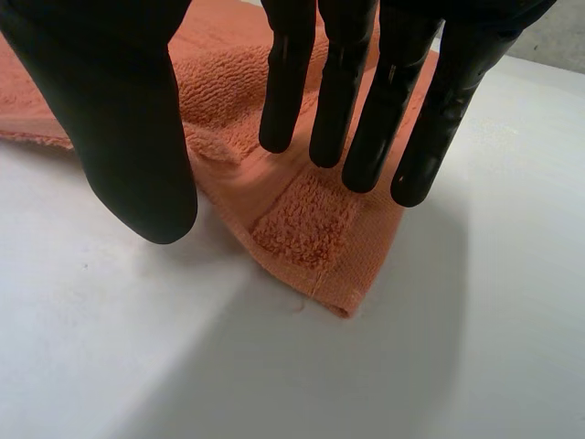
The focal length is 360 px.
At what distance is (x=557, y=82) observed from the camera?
427 mm

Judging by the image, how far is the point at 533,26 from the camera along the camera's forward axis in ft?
1.631

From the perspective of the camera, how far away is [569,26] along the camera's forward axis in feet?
1.578
